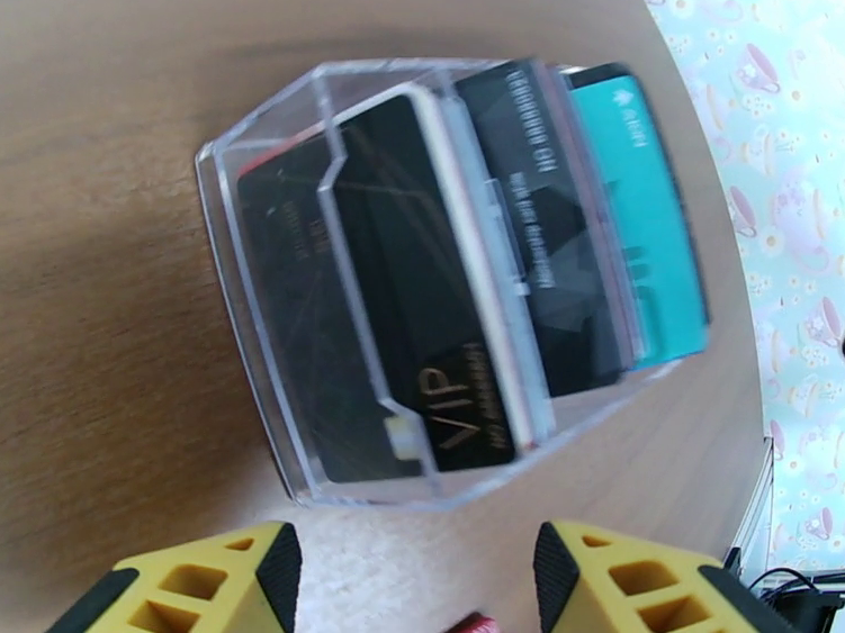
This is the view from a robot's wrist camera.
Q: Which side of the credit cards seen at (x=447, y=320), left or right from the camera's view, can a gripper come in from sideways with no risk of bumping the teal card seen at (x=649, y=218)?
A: left
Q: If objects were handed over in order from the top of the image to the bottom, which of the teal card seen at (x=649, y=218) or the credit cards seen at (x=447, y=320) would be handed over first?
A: the teal card
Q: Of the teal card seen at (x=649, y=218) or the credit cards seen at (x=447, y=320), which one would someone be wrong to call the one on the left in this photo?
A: the teal card
